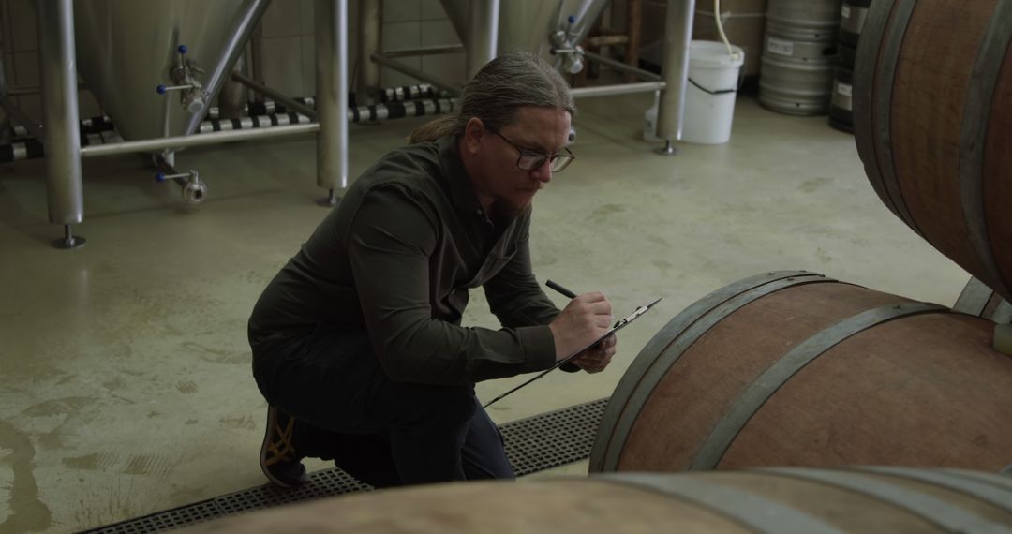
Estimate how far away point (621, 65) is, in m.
5.000
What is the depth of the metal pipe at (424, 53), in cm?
501.6
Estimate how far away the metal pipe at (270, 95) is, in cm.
430.5
